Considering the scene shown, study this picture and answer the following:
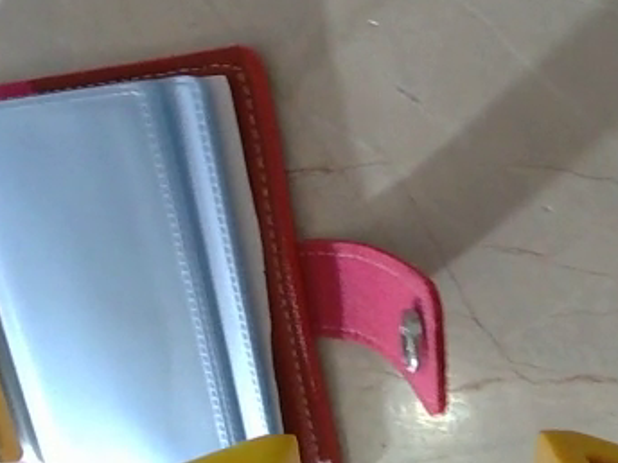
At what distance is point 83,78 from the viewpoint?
0.163m

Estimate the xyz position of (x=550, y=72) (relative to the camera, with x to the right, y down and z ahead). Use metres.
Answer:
(0.043, -0.028, 0.120)

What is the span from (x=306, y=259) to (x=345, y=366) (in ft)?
0.087

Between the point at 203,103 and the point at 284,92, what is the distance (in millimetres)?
16

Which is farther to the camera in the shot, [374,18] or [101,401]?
[101,401]

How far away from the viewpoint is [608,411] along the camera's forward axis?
0.135m

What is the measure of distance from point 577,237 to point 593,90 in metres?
0.028

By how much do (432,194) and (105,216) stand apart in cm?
7.1

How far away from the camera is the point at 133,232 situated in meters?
0.157

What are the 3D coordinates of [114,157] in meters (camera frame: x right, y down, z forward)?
(-0.040, -0.016, 0.154)

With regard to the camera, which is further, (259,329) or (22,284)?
(22,284)

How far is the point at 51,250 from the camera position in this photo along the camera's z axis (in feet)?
0.547

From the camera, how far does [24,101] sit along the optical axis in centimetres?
15.8

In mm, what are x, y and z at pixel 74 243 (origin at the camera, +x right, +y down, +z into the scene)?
(-51, 2, 164)

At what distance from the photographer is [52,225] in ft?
0.540

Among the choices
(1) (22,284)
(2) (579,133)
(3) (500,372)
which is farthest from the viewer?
(1) (22,284)

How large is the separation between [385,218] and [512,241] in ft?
0.086

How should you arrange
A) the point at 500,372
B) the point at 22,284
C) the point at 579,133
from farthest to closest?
1. the point at 22,284
2. the point at 500,372
3. the point at 579,133

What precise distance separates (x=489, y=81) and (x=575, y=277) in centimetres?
4.1

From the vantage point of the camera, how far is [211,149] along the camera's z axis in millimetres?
142

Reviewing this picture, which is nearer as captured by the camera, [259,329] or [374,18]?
[374,18]

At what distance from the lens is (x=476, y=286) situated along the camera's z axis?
0.138 metres

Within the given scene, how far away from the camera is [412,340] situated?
5.76 inches
